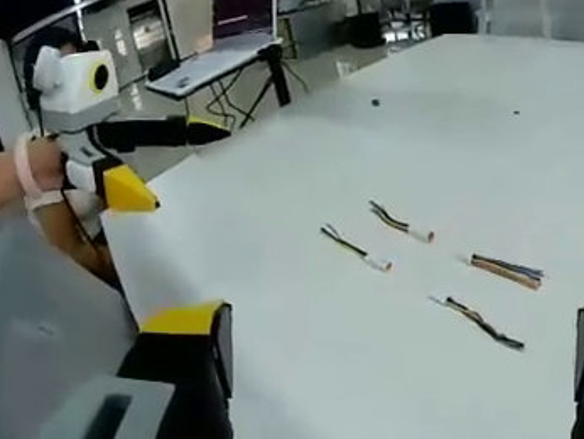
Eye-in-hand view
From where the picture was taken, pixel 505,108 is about 490 mm away.
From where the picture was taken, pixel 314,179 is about 492 mm away.
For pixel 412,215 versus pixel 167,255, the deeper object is pixel 167,255.
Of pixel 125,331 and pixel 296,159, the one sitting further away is pixel 296,159.
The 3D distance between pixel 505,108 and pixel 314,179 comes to 340 mm.
